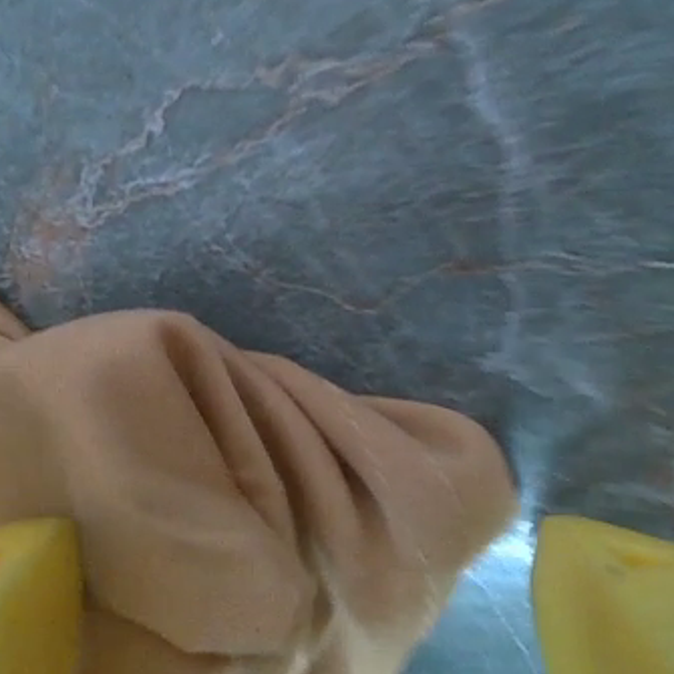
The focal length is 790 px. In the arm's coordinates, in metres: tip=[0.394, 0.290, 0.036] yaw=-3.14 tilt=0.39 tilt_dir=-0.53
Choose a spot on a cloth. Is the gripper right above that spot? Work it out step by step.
Cloth: pixel (226, 626)
Going straight down, the gripper lands at: (307, 552)
Error right in the image ~ -0.005 m
Error up in the image ~ -0.004 m
Image right, in the arm's axes = (cos(yaw), sin(yaw)) = (cos(-3.14), sin(-3.14)) = (-1.000, -0.002)
Image up, in the arm's axes = (-sin(yaw), cos(yaw)) = (0.002, -1.000)
Move = error right * image right + error up * image up = -0.005 * (-1.000, -0.002) + (-0.004) * (0.002, -1.000) = (0.005, 0.004) m
New position = tip + move = (0.394, 0.290) + (0.005, 0.004) = (0.399, 0.294) m
Distance to move = sqrt(0.005**2 + 0.004**2) = 0.006 m
Lined up (within 0.02 m)? 0.006 < 0.02, so yes
